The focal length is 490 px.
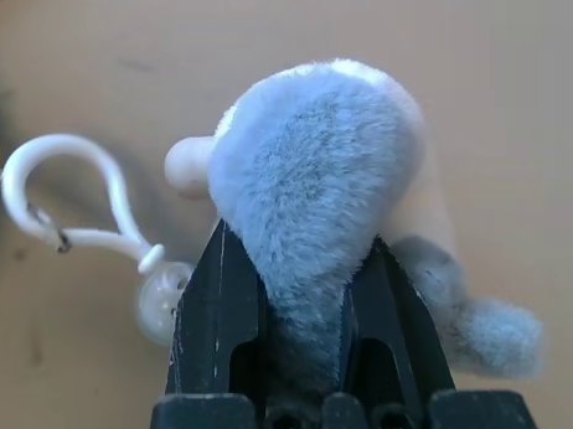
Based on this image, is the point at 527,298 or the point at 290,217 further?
the point at 527,298

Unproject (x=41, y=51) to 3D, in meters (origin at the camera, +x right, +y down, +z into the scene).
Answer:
(-0.060, -0.040, 0.114)

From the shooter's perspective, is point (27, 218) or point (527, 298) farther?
point (527, 298)

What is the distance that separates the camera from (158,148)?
0.412 feet

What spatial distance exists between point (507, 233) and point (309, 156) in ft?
0.355

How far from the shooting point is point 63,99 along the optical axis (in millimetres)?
116

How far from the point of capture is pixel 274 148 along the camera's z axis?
0.318 feet

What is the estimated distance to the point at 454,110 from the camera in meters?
0.164

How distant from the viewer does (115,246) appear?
0.112 metres

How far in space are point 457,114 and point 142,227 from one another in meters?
0.108

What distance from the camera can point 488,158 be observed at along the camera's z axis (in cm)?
16.9

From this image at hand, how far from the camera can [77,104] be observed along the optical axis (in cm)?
11.7

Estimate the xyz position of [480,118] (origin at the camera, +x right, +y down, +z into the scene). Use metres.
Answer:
(0.065, -0.033, 0.168)

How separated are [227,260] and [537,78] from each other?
14.2cm

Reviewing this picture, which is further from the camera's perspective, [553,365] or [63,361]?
[553,365]

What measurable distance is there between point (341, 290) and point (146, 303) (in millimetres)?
50

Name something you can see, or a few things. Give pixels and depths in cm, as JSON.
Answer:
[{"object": "grey plush keychain", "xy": [311, 170], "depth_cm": 9.3}]

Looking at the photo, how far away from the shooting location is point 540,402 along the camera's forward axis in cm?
18.0
